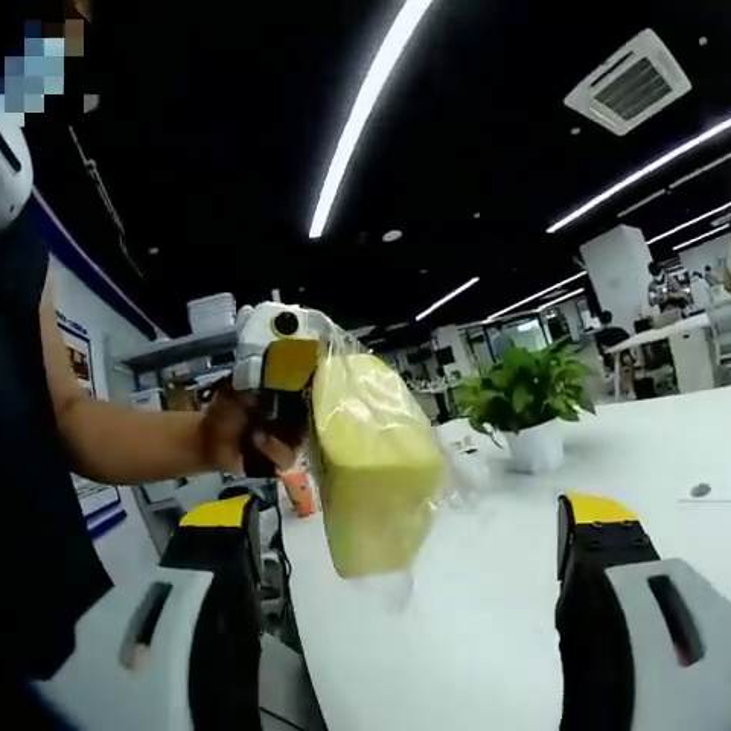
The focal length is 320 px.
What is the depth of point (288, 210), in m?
2.466
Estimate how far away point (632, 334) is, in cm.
436.5
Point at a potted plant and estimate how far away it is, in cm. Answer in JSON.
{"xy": [530, 392], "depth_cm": 71.0}
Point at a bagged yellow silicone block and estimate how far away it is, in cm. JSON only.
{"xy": [381, 457], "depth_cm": 9.5}
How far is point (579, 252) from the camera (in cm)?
512.1
